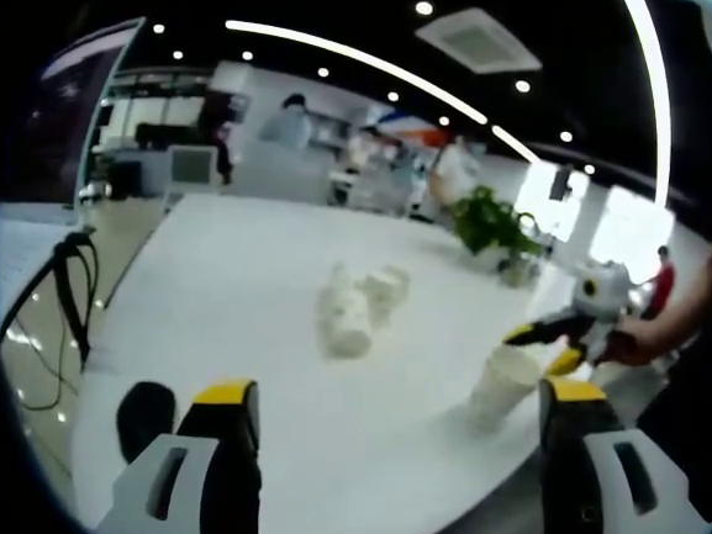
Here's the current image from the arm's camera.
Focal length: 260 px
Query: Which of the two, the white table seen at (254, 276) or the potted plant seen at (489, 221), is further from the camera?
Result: Between the white table seen at (254, 276) and the potted plant seen at (489, 221), the one lying at greater depth is the potted plant.
